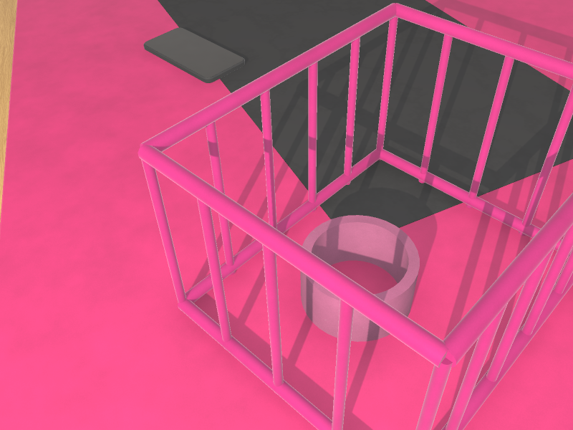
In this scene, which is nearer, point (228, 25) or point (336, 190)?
point (336, 190)

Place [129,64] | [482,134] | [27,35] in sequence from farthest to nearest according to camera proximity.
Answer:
[27,35] > [129,64] > [482,134]

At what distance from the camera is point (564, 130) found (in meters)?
0.445

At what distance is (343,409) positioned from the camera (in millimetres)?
360

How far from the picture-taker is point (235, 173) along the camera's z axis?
0.603 meters

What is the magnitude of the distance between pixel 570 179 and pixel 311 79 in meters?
0.305

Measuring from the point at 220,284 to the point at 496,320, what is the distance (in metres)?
0.182

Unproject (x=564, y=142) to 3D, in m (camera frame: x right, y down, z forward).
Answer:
(0.301, -0.079, 0.625)

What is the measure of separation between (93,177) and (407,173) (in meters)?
0.327

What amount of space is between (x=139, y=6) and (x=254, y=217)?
27.72 inches

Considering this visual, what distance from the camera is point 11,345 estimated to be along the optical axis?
0.458 metres

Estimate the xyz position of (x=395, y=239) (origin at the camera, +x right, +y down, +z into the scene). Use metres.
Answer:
(0.088, 0.020, 0.469)

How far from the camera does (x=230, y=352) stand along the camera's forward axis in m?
0.438

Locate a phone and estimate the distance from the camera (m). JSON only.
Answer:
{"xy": [194, 54], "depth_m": 0.767}

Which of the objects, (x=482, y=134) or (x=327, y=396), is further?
(x=482, y=134)

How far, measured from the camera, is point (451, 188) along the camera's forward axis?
1.832ft

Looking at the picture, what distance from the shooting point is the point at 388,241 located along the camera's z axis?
1.566 ft

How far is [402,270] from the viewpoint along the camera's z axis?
0.471 m
